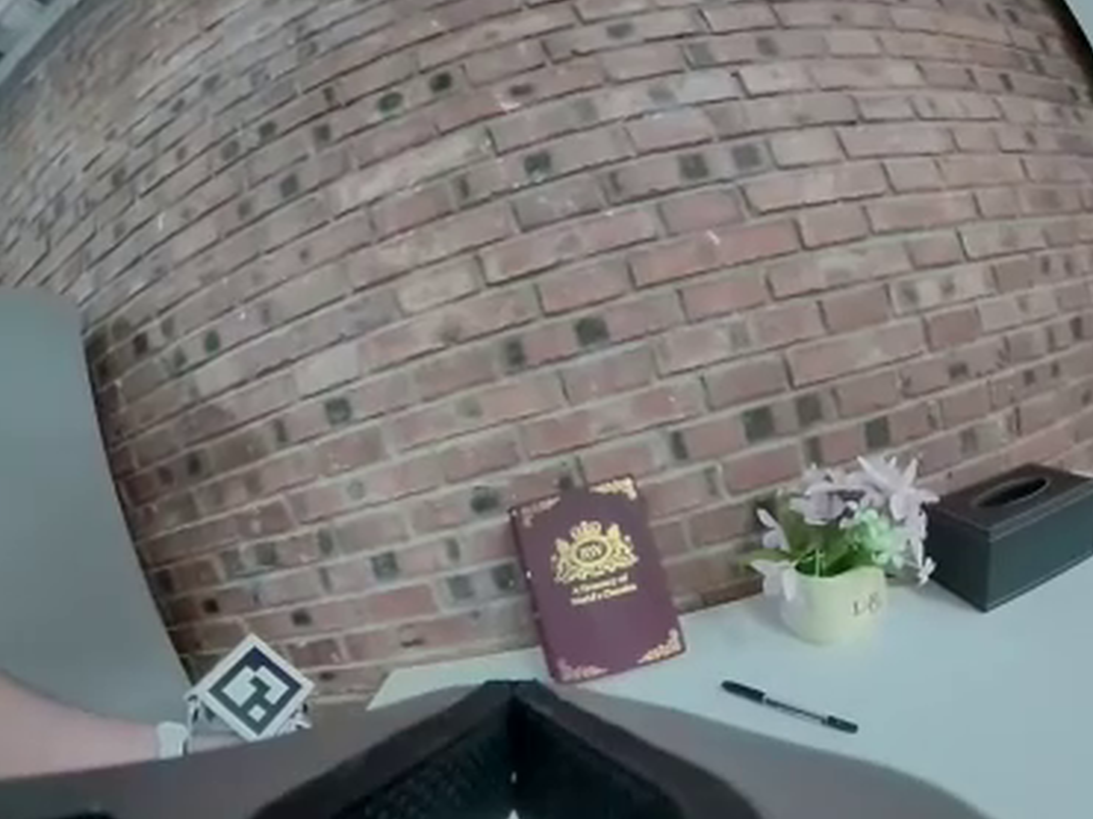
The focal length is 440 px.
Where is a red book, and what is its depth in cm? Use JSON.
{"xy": [587, 552], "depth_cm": 51.4}
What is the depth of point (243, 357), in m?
0.612
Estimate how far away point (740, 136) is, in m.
0.491
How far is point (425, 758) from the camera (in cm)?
7.1
